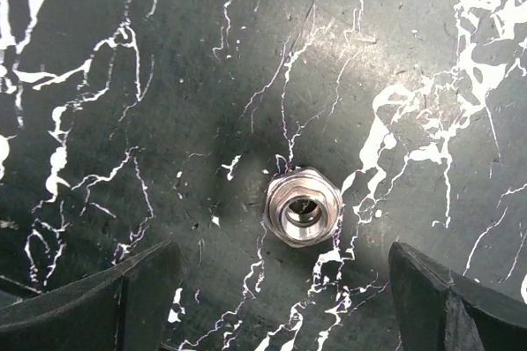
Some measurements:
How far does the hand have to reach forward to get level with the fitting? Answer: 0.044 m.
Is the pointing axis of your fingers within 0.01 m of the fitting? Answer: No.
